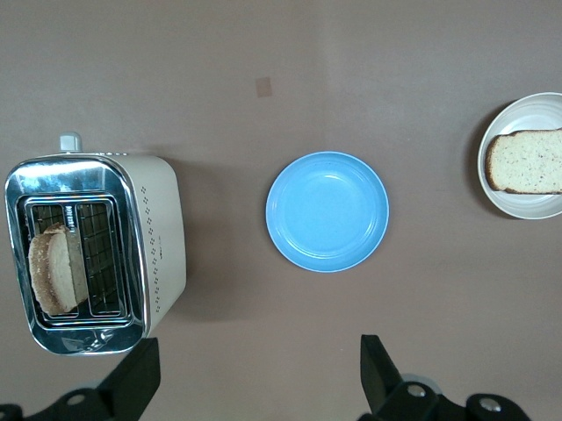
**Question:** With x increasing rightward, is the step dx from the toaster at (116, 201) to the image centre positive?
**Answer:** yes

**Question:** Which of the gripper's sides, right or left, faces away from the toaster at (116, 201) from the wrist camera's view?
**Answer:** right

